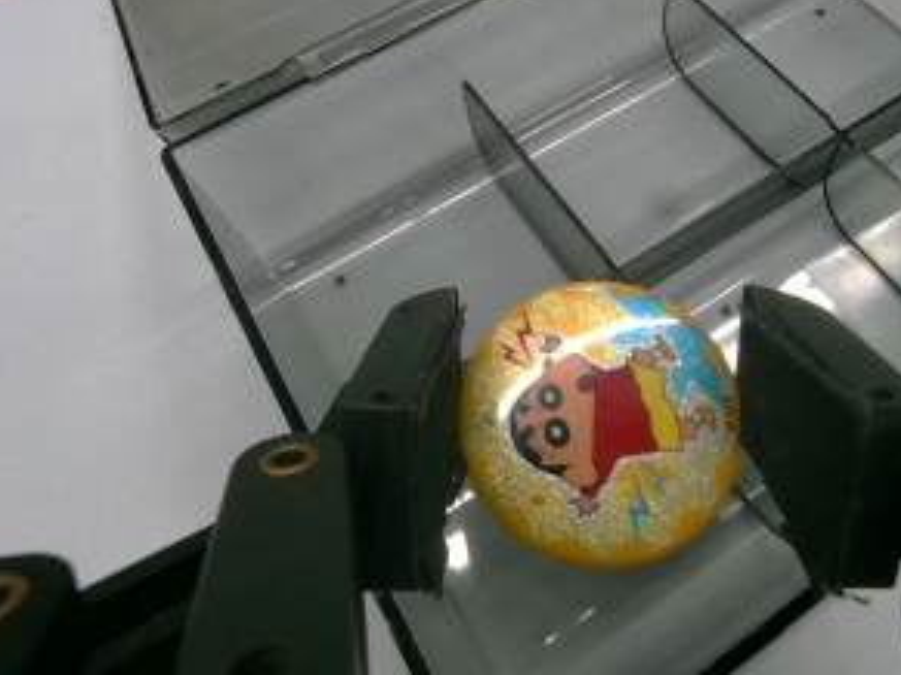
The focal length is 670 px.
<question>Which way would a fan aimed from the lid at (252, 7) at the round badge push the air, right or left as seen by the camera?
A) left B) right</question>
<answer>B)</answer>
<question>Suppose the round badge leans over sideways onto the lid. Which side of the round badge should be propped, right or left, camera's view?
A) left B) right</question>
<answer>A)</answer>
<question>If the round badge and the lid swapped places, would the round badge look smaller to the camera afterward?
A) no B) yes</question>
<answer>B)</answer>
